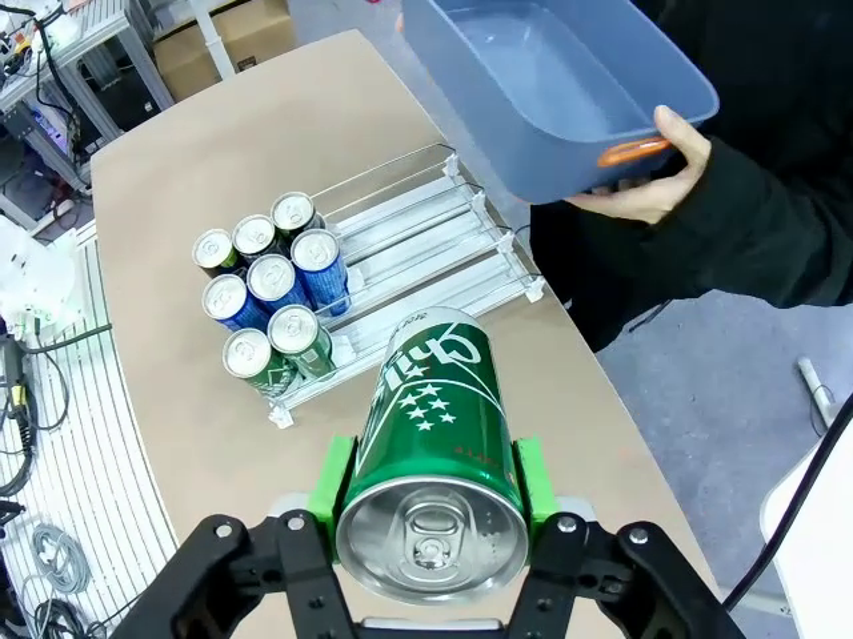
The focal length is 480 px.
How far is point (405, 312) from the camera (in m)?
0.618
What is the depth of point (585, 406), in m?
0.578
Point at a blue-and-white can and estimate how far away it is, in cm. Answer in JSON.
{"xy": [315, 252], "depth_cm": 50.1}
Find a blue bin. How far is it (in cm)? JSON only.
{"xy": [555, 83], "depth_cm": 43.6}
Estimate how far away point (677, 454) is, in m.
1.409
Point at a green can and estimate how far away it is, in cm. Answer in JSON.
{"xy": [431, 526], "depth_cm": 10.5}
